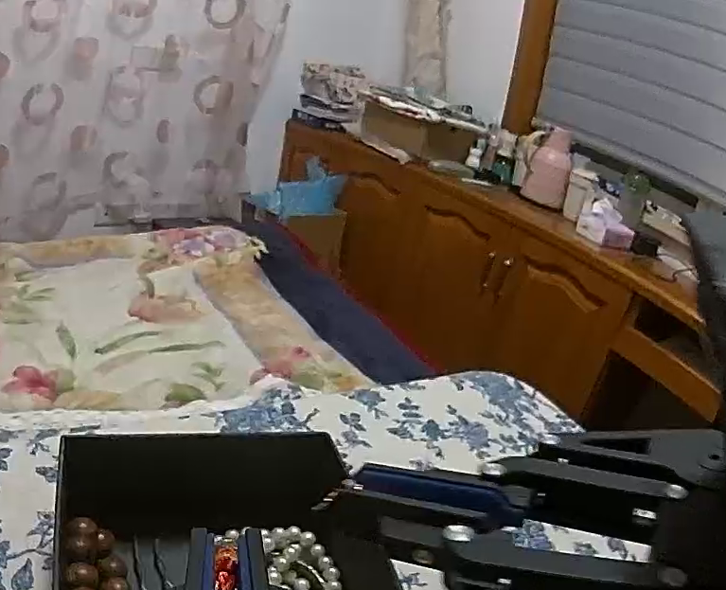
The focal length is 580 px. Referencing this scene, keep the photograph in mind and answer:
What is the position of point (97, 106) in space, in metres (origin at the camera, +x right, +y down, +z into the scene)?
(-0.873, -0.693, 1.811)

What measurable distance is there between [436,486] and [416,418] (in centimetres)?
24.4

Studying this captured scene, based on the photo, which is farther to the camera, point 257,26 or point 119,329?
point 257,26

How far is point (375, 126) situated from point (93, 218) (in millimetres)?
1063

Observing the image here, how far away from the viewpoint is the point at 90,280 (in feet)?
3.649

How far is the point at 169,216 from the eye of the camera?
2.135 m

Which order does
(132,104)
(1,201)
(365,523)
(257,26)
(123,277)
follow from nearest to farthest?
(365,523) < (123,277) < (1,201) < (132,104) < (257,26)

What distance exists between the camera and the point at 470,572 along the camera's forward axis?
0.142m

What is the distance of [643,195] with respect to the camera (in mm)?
1589

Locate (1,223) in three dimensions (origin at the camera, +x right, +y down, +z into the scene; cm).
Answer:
(-123.2, -29.7, 174.8)

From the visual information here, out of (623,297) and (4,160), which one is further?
(4,160)

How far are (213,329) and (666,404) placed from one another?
109.8 centimetres

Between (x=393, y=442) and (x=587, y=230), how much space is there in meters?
1.283

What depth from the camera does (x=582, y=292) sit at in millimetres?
1394

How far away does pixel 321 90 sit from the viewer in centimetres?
223.4

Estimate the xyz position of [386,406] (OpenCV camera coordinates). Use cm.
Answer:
(1.8, 8.1, 42.2)

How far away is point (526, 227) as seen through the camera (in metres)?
1.518

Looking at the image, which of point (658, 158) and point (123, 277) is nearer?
point (123, 277)

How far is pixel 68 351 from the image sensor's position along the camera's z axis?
0.865 meters

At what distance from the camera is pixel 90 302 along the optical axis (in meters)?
1.037

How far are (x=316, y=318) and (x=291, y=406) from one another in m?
0.810

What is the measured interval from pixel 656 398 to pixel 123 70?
6.295 feet

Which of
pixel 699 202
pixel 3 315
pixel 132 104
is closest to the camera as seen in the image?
pixel 3 315
